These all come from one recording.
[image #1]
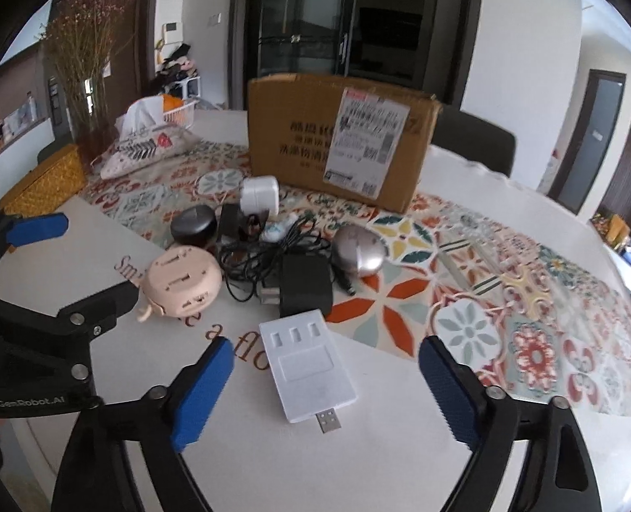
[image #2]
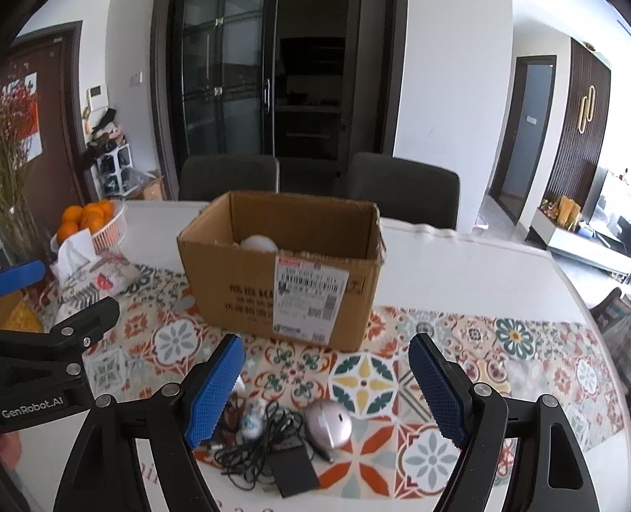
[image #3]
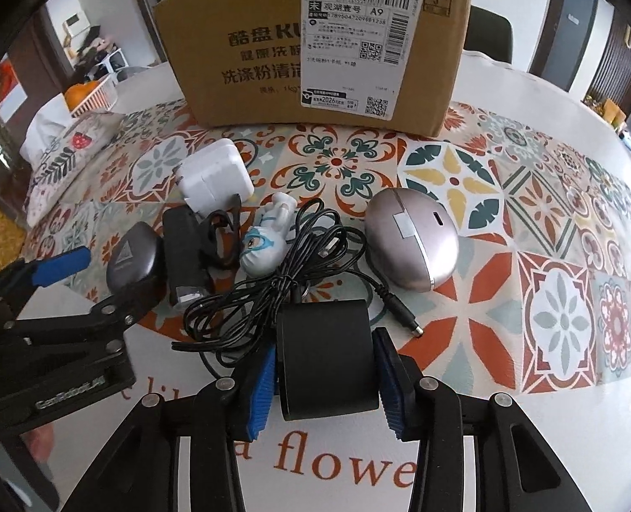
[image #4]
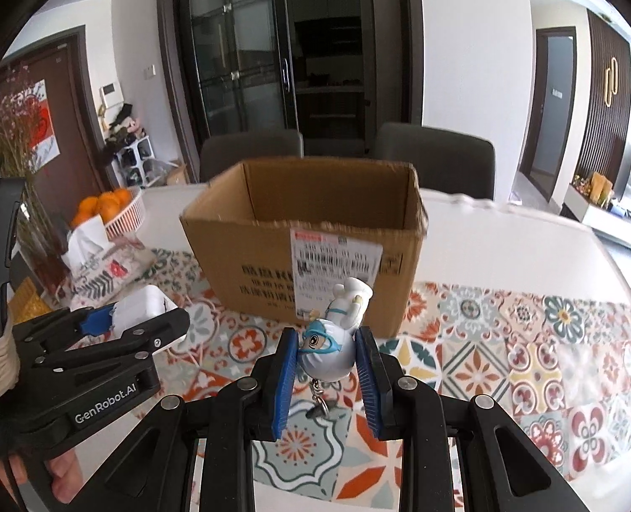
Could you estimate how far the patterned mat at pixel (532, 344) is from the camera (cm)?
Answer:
The depth is 23.6 cm.
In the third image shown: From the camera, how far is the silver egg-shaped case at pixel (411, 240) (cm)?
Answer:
12.1 cm from the camera.
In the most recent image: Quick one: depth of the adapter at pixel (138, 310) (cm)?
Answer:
Approximately 13.1 cm.
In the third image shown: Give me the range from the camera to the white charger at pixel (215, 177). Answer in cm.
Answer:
Maybe 14.5 cm.
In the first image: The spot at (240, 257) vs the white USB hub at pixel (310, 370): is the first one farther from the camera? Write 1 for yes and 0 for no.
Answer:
1
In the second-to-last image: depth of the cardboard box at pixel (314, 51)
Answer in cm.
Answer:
13.7 cm, roughly.
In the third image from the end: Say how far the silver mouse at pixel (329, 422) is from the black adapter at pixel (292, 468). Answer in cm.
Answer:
They're about 6.5 cm apart.
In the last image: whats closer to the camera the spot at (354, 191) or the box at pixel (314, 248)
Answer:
The box at pixel (314, 248) is nearer the lens.
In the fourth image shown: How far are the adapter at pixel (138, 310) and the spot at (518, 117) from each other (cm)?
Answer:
approx 161.0 cm
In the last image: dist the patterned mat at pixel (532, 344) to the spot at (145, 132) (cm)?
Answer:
Straight line: 233.1 cm.
